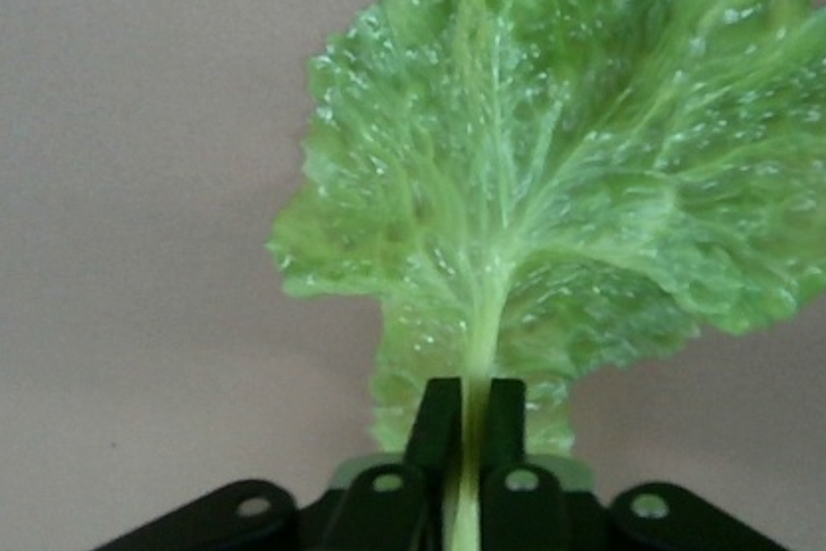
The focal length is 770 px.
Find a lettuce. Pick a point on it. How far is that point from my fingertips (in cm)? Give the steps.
Where the fingertips would meet: at (473, 453), depth ≈ 16.4 cm
Lettuce: at (583, 153), depth ≈ 16.1 cm
Ahead = object depth − fingertip depth = 16.1 − 16.4 = -0.3 cm
Right of the fingertips ≈ 2.3 cm
Down from the fingertips ≈ -6.4 cm
Distance = √(ahead² + right² + down²) = √((-0.3)² + 2.3² + (-6.4)²) = 6.8 cm
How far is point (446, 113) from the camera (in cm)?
16.6
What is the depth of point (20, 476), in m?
0.220
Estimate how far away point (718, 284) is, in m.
0.169
